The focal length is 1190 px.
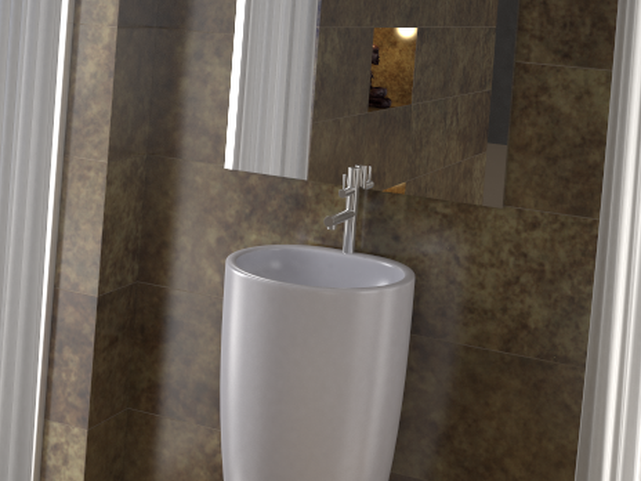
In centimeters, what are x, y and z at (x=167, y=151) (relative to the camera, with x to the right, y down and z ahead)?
(-42, -25, 333)

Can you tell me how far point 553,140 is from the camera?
2.91 m

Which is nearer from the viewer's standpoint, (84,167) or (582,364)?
(582,364)

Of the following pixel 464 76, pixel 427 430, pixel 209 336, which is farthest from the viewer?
pixel 209 336

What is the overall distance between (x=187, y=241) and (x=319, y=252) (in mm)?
424

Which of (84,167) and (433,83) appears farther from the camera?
(84,167)

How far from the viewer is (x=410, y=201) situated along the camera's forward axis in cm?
308

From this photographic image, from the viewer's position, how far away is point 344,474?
2867 mm

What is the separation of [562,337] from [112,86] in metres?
1.30

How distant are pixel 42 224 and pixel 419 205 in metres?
0.93

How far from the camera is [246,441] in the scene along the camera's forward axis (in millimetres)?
2882

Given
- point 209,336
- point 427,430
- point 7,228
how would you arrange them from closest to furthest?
1. point 7,228
2. point 427,430
3. point 209,336

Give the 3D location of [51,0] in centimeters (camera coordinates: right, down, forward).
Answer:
(-63, -55, 273)

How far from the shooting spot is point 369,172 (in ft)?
10.2

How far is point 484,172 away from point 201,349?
95 centimetres

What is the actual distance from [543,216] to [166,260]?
1.07m

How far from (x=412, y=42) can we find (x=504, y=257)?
578mm

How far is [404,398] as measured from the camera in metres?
3.17

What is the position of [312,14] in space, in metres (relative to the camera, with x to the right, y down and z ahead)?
(-0.02, -0.59, 3.09)

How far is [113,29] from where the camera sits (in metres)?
3.11

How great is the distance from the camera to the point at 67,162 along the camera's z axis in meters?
3.23

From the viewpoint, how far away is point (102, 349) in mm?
3322
